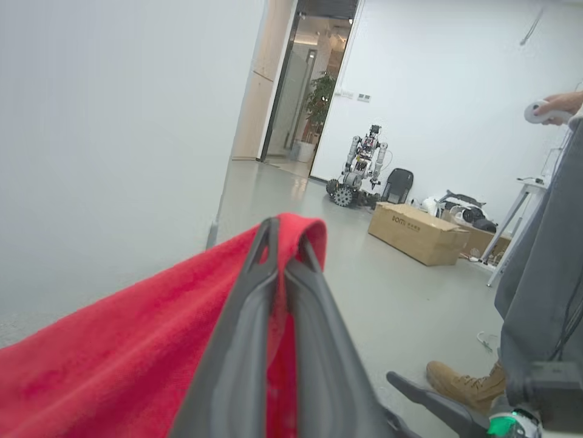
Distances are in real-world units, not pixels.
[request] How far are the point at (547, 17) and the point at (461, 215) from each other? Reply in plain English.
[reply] The direct distance between the point at (547, 17) and the point at (461, 215) works out to 1858 millimeters.
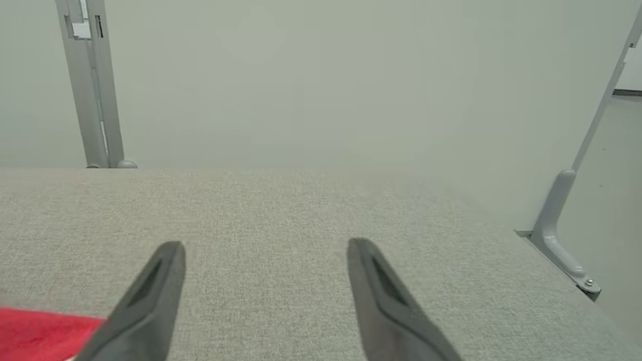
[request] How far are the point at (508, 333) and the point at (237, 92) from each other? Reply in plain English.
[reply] The direct distance between the point at (508, 333) and the point at (237, 92) works out to 604 millimeters.
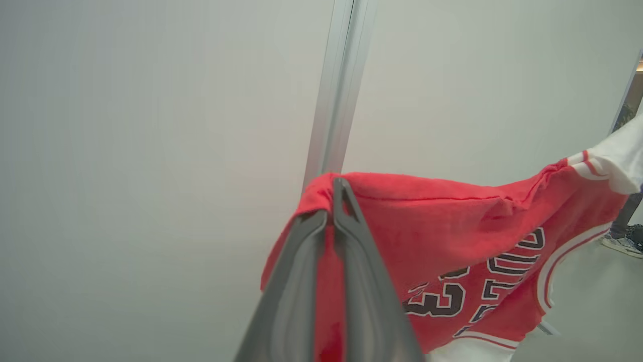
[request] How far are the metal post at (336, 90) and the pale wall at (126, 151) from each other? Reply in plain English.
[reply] The direct distance between the metal post at (336, 90) and the pale wall at (126, 151) works out to 309 millimeters.
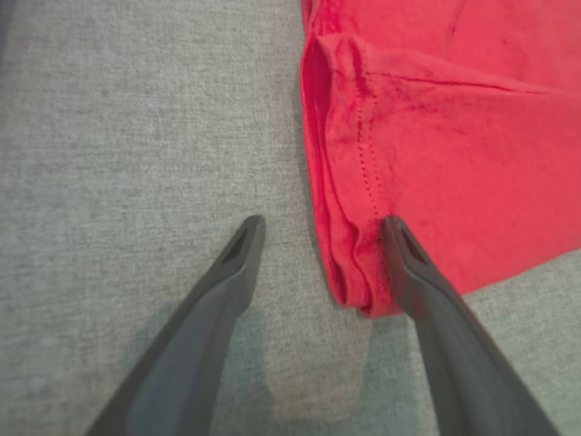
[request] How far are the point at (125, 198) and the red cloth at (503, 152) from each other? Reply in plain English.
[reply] The direct distance between the point at (125, 198) and the red cloth at (503, 152) works out to 143 millimeters.
